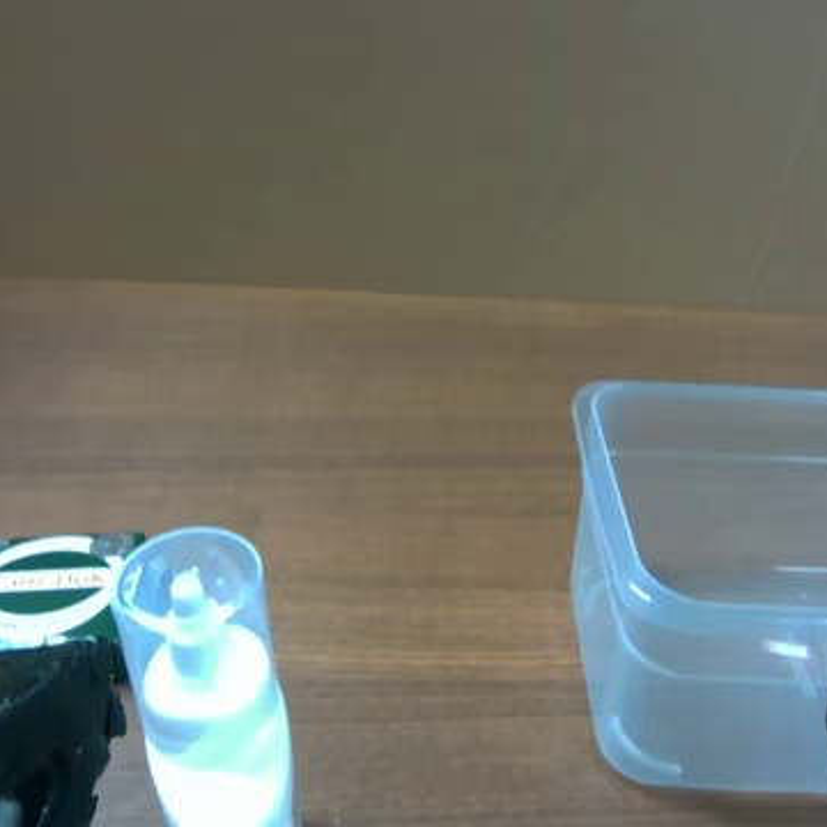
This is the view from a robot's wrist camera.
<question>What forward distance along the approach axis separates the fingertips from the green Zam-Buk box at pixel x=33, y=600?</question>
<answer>~15.0 centimeters</answer>
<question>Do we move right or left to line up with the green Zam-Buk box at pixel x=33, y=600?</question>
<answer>Left</answer>
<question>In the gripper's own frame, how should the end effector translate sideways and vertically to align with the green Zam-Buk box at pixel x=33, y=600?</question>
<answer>16.9 centimeters to the left and 11.5 centimeters down</answer>
